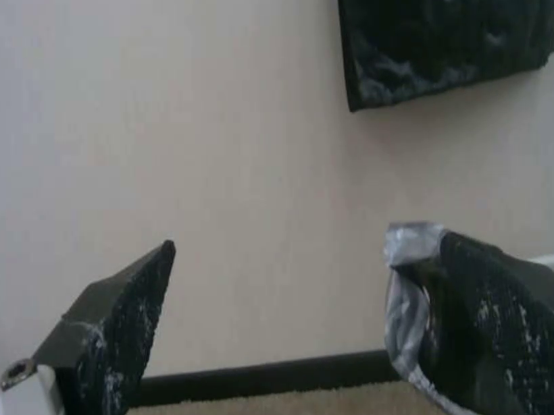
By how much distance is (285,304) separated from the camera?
611 millimetres

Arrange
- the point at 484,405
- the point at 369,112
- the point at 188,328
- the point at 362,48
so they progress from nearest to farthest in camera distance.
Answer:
the point at 484,405 → the point at 362,48 → the point at 369,112 → the point at 188,328

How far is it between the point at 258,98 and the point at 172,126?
0.14 m

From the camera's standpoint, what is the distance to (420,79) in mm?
435

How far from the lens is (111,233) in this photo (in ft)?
1.91

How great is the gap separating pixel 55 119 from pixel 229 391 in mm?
484

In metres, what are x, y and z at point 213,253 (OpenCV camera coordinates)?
(-0.115, 0.062, 0.592)

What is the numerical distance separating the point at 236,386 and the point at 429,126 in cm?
51.2

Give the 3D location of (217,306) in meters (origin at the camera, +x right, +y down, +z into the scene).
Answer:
(-0.113, 0.142, 0.622)

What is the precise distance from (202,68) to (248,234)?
0.717 feet

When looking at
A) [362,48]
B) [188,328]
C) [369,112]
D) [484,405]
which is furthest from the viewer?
[188,328]

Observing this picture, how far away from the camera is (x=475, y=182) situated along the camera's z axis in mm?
534

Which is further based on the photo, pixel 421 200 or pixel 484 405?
pixel 421 200

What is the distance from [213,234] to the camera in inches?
22.92

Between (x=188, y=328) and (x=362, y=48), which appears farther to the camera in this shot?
(x=188, y=328)

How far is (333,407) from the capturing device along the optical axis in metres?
0.61

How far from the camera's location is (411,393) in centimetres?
59.4

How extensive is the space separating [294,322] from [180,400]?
279 mm

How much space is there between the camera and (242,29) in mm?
479

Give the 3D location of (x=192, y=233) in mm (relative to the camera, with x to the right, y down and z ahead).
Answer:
(-148, 34, 581)

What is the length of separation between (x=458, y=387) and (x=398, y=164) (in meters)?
0.32

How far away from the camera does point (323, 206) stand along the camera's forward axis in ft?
1.84

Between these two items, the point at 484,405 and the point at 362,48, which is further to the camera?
the point at 362,48
